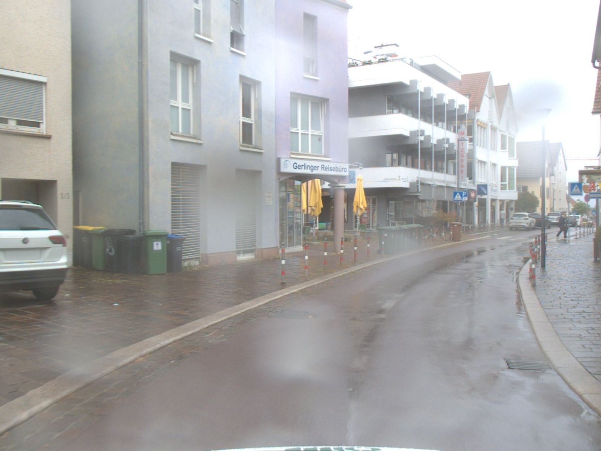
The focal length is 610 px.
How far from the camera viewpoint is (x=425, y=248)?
91.7 ft

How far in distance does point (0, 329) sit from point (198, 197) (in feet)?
29.5

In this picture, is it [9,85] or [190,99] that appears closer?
[9,85]

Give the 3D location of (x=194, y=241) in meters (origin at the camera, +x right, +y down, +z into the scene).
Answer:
(-3.08, 0.45, 17.52)

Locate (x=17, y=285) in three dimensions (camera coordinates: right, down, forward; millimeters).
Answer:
(-4378, 885, 9391)

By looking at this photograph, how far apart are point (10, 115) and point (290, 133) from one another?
962 cm

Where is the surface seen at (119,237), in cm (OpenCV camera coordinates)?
(-461, 28, 1544)

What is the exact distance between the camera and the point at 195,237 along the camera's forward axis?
1775cm

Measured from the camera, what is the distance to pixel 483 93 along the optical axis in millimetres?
61539

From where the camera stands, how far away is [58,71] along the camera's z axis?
16005 mm

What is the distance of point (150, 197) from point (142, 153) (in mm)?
1094

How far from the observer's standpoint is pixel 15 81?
49.9 feet

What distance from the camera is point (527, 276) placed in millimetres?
16714

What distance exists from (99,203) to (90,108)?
2.61 metres

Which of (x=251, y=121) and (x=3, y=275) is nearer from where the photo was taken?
(x=3, y=275)

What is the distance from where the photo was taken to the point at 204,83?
1748 cm

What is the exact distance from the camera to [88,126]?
17.3m

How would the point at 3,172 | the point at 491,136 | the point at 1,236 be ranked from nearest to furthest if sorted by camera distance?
the point at 1,236 < the point at 3,172 < the point at 491,136

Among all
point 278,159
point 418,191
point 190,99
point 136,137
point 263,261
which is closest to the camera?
point 136,137

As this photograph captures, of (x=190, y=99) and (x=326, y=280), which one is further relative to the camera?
(x=190, y=99)

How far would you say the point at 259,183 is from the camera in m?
20.4

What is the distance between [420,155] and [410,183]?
8.27m

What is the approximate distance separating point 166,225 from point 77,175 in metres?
3.60
